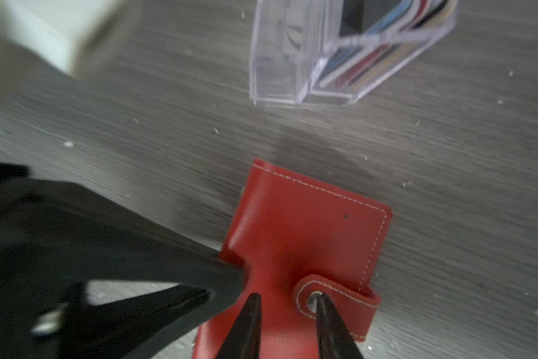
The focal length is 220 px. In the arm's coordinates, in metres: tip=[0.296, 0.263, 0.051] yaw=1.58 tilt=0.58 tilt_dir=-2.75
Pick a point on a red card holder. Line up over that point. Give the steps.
Red card holder: pixel (307, 232)
Where the gripper would land: (293, 294)
Error right in the image ≈ 0.006 m
Error up in the image ≈ 0.027 m
Image right, in the arm's axes = (cos(yaw), sin(yaw)) = (cos(1.58), sin(1.58)) = (-0.009, 1.000)
Image up, in the arm's axes = (-sin(yaw), cos(yaw)) = (-1.000, -0.009)
Move = error right * image right + error up * image up = 0.006 * (-0.009, 1.000) + 0.027 * (-1.000, -0.009) = (-0.027, 0.006) m
Goal = tip + move = (0.296, 0.263) + (-0.027, 0.006) = (0.269, 0.269) m
Distance to move = sqrt((-0.027)^2 + 0.006^2) = 0.028 m
Lined up already (within 0.02 m)? 0.028 >= 0.02, so no
